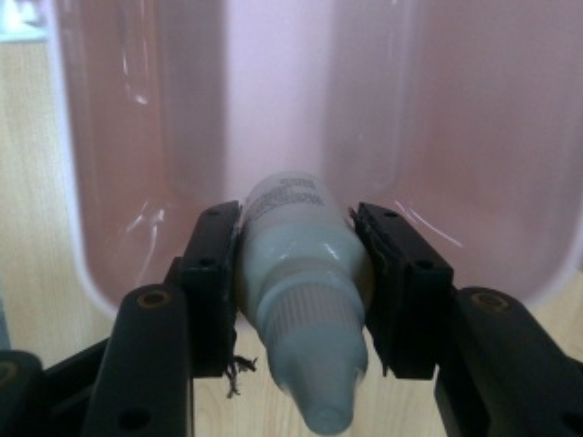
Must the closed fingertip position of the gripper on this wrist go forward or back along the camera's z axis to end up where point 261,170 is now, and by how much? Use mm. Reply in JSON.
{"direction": "forward", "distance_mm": 125}

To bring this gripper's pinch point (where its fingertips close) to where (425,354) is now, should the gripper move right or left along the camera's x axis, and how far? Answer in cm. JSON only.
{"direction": "right", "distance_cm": 2.7}

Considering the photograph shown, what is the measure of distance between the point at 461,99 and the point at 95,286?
0.816 ft

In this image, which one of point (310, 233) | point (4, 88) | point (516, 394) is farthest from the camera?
point (4, 88)

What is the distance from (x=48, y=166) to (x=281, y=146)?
137mm

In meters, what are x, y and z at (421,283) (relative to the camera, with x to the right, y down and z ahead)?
(0.024, 0.012, 0.075)

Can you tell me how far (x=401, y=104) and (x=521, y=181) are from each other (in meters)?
0.096

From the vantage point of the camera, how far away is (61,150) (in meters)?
0.216

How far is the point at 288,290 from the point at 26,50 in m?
0.214

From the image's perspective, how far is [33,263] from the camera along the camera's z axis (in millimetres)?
234

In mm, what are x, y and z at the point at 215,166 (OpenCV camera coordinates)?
(-45, -31, 233)

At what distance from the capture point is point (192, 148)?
0.745 ft

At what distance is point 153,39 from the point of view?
20.6 cm

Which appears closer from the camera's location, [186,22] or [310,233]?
[310,233]

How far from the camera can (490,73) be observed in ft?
0.779

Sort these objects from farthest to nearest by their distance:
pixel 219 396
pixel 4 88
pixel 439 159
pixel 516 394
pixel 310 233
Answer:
pixel 219 396, pixel 439 159, pixel 4 88, pixel 310 233, pixel 516 394

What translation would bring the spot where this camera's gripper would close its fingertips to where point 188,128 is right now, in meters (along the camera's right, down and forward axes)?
(-0.058, -0.058, 0.111)

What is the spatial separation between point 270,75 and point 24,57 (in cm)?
13.3

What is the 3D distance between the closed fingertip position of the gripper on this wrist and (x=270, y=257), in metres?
0.033

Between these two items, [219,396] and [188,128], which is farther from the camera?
[219,396]

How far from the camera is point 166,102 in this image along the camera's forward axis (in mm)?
217

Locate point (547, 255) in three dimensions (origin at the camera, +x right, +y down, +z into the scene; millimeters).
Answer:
(177, 26, 289)

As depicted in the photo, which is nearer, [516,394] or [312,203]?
[516,394]

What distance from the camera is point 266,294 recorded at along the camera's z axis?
74mm

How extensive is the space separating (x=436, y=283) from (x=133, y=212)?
0.197 meters

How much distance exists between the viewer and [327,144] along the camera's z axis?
239mm

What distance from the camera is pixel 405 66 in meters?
0.232
